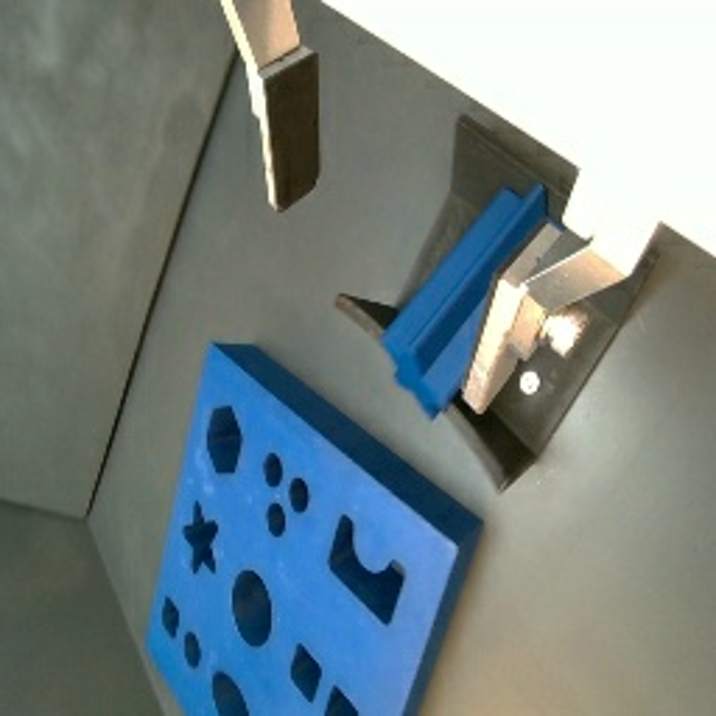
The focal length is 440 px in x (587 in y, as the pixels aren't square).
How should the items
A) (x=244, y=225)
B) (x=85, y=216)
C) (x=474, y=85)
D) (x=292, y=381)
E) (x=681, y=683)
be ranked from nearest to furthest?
(x=474, y=85) → (x=681, y=683) → (x=292, y=381) → (x=244, y=225) → (x=85, y=216)

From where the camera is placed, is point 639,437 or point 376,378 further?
point 376,378

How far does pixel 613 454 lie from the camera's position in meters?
0.240

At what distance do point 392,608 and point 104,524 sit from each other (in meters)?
0.420

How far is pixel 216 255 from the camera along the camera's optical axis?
16.82 inches

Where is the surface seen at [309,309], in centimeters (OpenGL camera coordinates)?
(-3.3, 3.2, -36.2)

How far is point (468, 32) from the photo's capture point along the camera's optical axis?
0.077 meters

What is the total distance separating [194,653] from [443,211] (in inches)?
13.40

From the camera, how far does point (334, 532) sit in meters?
0.284

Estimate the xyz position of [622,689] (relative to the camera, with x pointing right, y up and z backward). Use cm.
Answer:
(14.9, -13.4, -23.6)

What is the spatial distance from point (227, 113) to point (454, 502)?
1.108 ft

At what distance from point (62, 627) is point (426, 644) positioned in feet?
1.427

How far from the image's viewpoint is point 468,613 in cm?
28.5

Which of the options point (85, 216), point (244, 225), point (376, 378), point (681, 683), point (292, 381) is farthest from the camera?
point (85, 216)

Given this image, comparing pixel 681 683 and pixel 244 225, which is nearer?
pixel 681 683

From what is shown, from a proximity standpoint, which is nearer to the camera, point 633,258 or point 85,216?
point 633,258

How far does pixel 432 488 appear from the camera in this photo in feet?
0.957

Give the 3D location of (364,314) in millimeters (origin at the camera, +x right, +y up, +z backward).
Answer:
(9, 20, -256)

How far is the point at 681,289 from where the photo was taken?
22.5cm

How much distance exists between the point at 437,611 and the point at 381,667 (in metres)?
0.047

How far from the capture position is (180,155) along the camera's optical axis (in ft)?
1.410

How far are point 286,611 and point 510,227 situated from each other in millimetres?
237

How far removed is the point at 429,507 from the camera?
26.6cm
